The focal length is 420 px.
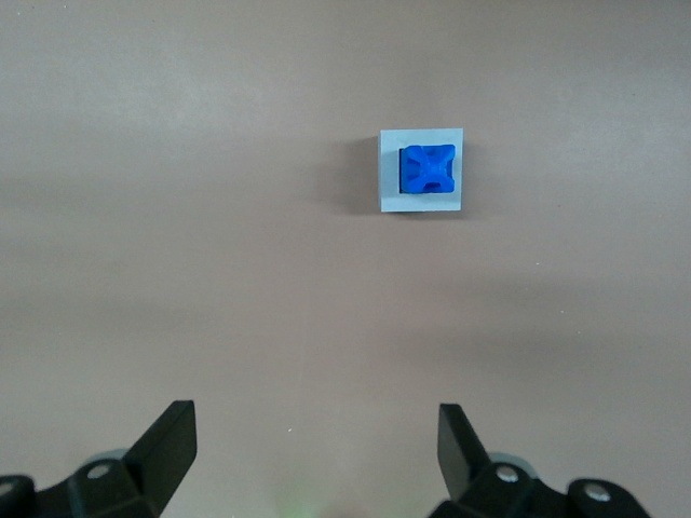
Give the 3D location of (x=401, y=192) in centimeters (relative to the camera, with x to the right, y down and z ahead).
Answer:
(5.7, -7.5, 46.8)

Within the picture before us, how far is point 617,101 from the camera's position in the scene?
20.57 inches

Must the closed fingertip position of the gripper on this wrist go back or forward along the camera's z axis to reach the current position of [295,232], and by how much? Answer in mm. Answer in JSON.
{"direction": "forward", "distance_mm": 405}

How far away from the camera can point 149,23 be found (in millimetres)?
507

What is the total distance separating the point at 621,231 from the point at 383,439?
448mm

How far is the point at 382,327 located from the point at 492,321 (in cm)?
15.5

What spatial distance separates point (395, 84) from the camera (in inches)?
20.47

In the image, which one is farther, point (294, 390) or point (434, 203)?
point (294, 390)

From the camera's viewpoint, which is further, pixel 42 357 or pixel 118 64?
pixel 42 357

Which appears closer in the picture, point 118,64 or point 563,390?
point 118,64

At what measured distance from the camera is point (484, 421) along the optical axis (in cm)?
61.8

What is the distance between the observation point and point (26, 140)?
537mm

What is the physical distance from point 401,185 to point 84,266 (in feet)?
1.47

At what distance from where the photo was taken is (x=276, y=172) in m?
0.54

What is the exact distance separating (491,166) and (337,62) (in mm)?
237

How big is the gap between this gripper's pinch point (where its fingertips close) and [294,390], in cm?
48.1

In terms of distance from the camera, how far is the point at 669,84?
518 millimetres

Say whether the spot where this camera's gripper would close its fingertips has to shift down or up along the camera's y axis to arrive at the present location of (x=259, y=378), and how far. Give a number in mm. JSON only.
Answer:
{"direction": "down", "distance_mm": 120}

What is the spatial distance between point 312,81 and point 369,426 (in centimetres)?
49.1

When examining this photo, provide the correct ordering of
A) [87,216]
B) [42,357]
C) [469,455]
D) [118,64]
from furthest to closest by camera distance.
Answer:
1. [42,357]
2. [87,216]
3. [118,64]
4. [469,455]

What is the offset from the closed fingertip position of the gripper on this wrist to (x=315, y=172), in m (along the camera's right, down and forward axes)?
(-0.035, -0.168, 0.388)

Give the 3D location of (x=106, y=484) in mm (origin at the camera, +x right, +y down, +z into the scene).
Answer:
(-54, 50, 92)

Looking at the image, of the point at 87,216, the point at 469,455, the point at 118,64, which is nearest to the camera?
the point at 469,455

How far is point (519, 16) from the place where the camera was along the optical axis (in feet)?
1.65

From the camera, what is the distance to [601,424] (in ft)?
2.02

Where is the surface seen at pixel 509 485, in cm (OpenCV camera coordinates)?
(3.6, 5.1, 9.3)

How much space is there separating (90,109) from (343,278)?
0.40m
